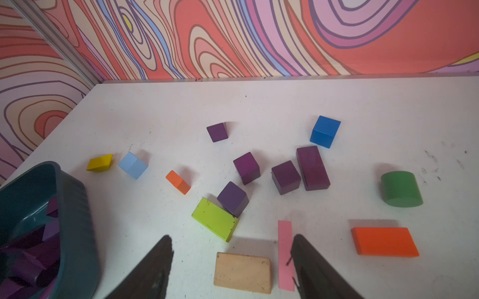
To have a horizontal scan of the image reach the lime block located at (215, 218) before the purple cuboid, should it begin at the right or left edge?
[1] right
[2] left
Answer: 2
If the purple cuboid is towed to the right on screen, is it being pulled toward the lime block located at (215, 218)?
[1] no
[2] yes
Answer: 1
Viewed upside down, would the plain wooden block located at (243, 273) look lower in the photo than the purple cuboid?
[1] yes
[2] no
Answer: 2
